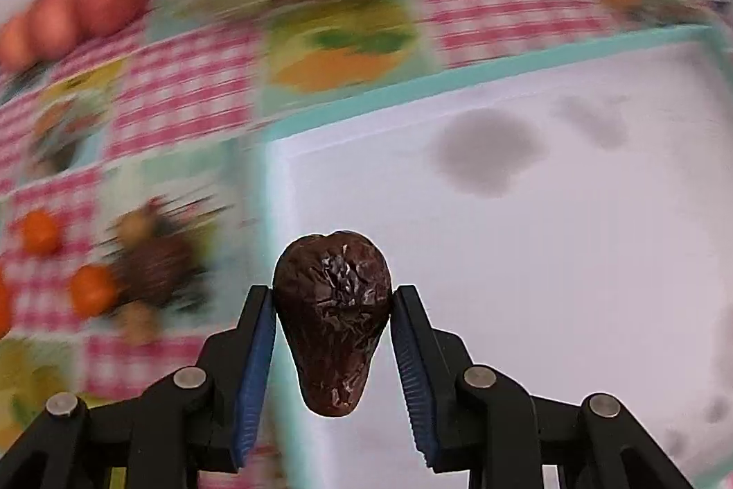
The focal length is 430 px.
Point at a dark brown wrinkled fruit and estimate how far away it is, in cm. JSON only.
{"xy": [332, 283], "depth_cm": 9.8}
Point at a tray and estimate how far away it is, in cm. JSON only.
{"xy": [598, 211], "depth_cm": 18.2}
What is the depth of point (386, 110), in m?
0.219
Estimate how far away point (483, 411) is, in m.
0.064
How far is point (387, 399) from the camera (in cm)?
17.3
